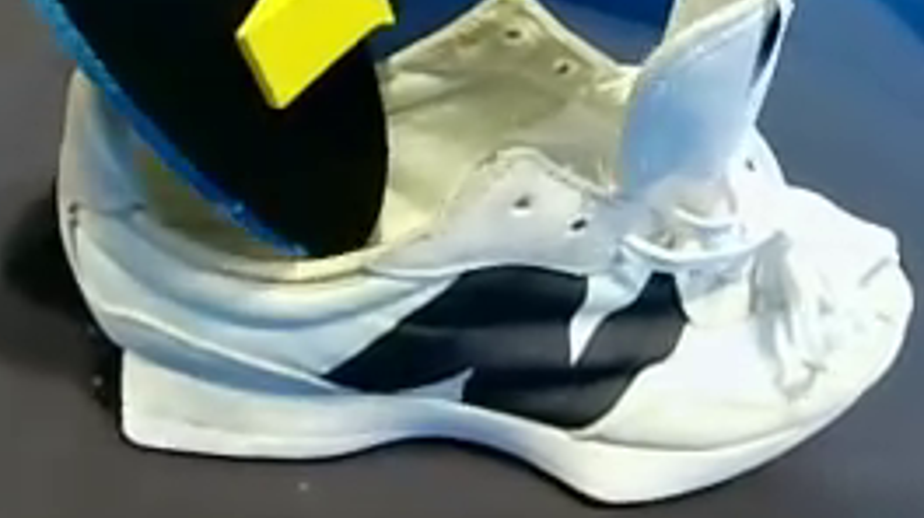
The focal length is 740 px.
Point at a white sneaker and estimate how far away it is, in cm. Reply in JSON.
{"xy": [600, 292], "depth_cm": 19.0}
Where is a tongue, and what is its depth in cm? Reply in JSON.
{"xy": [701, 89], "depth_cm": 13.8}
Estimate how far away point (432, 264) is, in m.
0.17
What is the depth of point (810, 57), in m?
0.44
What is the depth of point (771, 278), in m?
0.21
